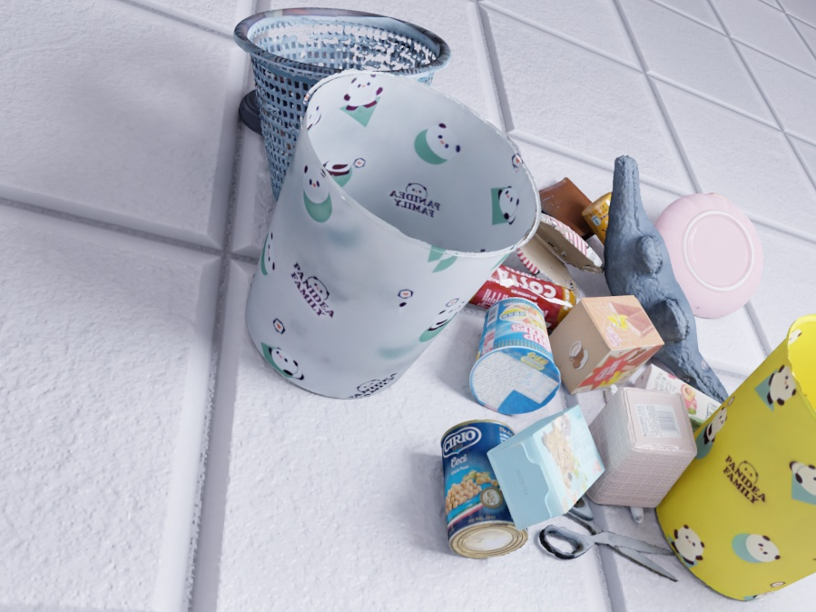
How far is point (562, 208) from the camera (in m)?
1.212
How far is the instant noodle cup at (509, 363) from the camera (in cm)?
93.6
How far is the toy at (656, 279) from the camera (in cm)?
109.9
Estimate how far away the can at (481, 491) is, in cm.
79.3
